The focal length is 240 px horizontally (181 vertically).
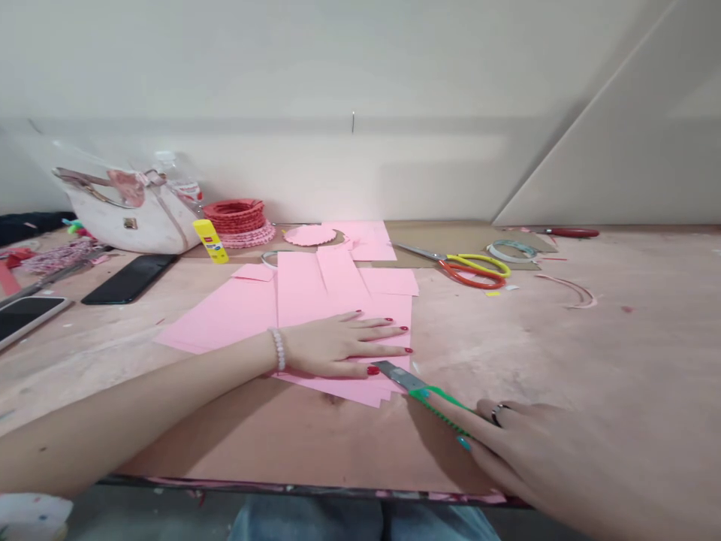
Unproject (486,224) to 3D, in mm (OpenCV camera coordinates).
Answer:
(321, -158, 649)

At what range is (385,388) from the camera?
0.854 ft

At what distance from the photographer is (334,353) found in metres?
0.264

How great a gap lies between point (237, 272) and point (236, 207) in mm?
242

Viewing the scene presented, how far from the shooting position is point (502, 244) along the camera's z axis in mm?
556

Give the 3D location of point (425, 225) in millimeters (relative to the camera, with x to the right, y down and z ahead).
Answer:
(162, -155, 625)

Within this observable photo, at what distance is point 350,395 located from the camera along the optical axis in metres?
0.250

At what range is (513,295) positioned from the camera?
42.5 cm

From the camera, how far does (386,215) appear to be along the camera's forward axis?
62.7 cm

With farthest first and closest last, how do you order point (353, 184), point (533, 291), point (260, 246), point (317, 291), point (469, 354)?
point (353, 184) > point (260, 246) > point (533, 291) > point (317, 291) > point (469, 354)

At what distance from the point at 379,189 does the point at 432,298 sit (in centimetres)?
38.1

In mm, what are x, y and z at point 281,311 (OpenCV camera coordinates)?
(-120, 83, 343)

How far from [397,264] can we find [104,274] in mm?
563

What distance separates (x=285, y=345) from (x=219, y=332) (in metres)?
0.124

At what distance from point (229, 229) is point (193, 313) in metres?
0.250

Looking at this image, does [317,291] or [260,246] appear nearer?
[317,291]

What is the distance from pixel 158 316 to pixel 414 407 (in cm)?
37.3

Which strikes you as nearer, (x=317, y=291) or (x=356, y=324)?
(x=356, y=324)

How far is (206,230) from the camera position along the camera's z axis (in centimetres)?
39.0

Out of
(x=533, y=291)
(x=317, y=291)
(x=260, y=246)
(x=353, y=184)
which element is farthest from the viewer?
(x=353, y=184)

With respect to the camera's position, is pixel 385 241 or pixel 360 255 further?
pixel 385 241

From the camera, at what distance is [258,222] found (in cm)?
50.7

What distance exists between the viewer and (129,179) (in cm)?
39.8
